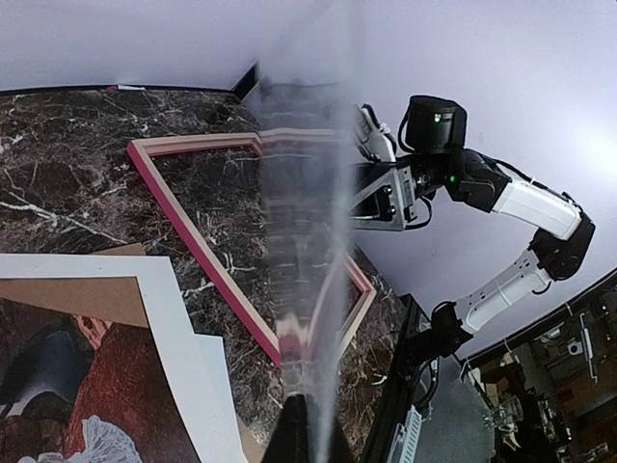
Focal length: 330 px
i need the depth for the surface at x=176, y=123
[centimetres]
In camera coordinates, the surface at x=176, y=123 has a depth of 54.7 cm.
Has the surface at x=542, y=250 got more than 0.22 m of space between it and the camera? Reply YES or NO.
YES
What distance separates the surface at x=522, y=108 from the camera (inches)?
The depth of the surface at x=522, y=108 is 23.8 in.
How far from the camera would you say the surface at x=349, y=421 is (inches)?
The surface at x=349, y=421 has a depth from the camera of 16.9 in.
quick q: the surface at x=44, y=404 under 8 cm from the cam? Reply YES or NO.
NO
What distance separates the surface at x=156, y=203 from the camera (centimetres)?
The camera sees the surface at x=156, y=203 at a depth of 41.7 cm.
